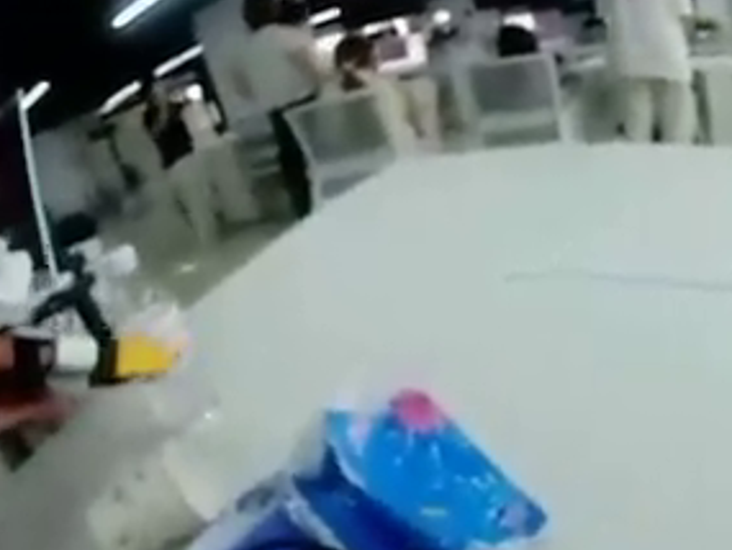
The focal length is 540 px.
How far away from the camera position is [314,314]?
24.02 inches

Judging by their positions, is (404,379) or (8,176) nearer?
(404,379)

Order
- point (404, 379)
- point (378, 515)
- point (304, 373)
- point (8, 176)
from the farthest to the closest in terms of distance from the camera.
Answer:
1. point (8, 176)
2. point (304, 373)
3. point (404, 379)
4. point (378, 515)

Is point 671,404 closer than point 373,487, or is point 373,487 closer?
point 373,487

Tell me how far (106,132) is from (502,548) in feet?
16.38

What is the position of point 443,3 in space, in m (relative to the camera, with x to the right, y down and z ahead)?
(0.460, -1.860, 3.314)

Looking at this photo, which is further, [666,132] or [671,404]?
[666,132]

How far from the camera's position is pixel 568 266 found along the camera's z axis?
543 mm

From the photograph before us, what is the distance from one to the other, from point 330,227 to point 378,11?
10.162 ft

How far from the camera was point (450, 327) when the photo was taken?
1.614ft

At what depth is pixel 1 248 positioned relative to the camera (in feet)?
1.12

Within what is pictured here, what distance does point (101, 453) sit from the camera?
1.593 ft

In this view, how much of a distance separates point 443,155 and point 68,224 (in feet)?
14.02

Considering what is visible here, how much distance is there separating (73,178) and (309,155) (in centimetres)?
304.5

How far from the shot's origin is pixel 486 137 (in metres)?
2.63

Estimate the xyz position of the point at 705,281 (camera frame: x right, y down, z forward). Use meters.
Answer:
(0.319, -0.013, 0.450)

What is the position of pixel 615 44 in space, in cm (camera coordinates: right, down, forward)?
(115.6, -122.0, 233.3)

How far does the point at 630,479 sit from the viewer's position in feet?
0.90

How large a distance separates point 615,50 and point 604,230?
2249 millimetres

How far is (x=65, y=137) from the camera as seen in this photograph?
14.250 ft

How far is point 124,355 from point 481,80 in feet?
7.95

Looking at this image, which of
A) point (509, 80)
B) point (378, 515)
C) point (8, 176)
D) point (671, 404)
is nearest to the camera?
point (378, 515)

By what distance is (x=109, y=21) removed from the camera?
13.667 ft
